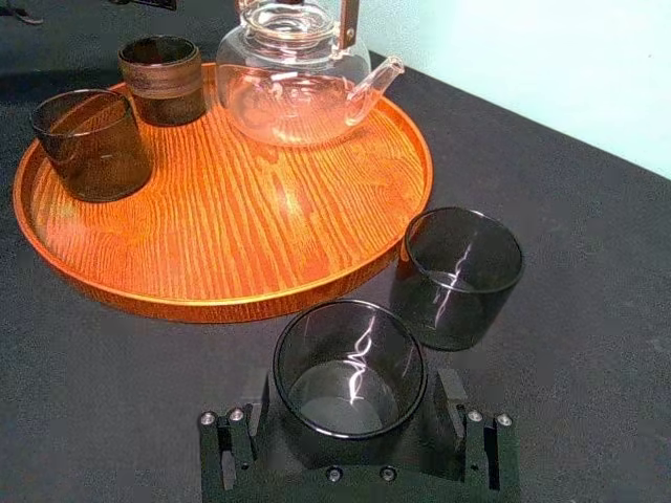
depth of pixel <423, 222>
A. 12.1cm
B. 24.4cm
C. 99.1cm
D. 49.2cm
B.
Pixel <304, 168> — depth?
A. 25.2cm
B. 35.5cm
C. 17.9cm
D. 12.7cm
B.
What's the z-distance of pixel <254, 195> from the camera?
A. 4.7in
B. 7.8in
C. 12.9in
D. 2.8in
C.
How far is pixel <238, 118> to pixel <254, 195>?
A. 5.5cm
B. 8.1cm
B.
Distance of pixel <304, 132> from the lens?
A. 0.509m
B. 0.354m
B.
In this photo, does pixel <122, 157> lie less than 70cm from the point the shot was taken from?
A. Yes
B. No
A.
